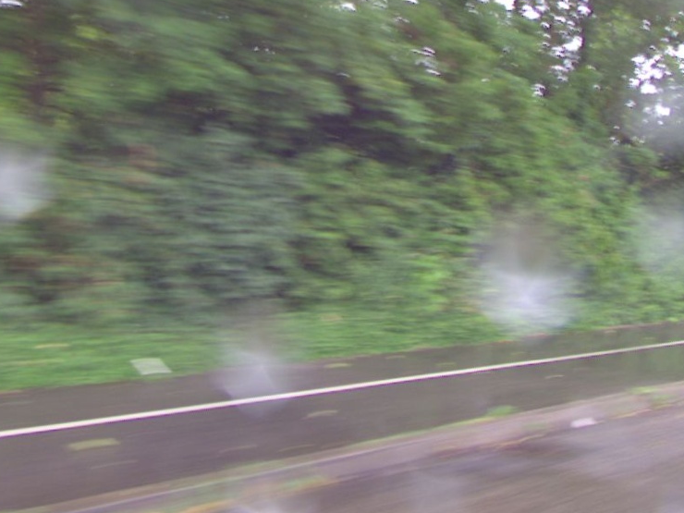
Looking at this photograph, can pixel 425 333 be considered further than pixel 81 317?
Yes

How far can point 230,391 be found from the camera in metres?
9.98

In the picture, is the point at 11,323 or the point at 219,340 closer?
the point at 11,323

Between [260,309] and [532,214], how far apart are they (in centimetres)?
552

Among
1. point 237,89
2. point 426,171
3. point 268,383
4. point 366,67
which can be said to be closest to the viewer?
point 268,383

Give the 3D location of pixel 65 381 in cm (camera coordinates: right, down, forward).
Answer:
(-253, 110, 818)

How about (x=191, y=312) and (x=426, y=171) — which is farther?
(x=426, y=171)

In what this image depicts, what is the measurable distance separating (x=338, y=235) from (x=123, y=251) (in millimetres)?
2953

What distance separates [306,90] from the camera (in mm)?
10956

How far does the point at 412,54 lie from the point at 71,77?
5.14m

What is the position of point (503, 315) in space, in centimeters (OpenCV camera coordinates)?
(224, 81, 1335)

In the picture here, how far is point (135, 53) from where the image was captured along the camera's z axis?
10036 millimetres

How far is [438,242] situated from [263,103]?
3420mm

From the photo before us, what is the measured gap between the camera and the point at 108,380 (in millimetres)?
8337

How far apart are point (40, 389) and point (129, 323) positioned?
1.58 m

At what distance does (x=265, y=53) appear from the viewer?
1068 cm

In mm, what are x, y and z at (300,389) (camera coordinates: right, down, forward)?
(-388, 1168, 8389)

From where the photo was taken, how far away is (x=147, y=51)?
10.0m

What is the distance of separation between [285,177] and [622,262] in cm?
836

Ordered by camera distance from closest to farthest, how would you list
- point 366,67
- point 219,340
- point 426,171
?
point 219,340, point 366,67, point 426,171

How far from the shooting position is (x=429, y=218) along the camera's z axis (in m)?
13.8

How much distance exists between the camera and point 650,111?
29958mm

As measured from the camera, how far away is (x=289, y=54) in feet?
36.3
